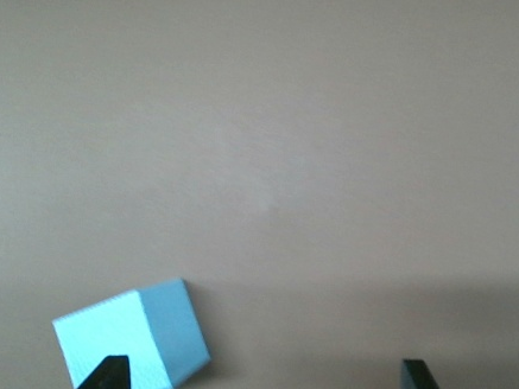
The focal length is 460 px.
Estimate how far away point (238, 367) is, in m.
0.319
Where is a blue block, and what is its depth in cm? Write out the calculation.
Pixel: (133, 337)
Opposite edges: (68, 369), (198, 324)
Span in pixels = sqrt((198 - 68)**2 + (369 - 324)**2) = 138 px
Physical span ~ 8.4 cm
Depth = focal length * physical span / span in pixels = 460 * 8.4 / 138 = 28.0 cm
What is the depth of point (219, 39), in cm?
33.2
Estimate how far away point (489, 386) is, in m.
0.292
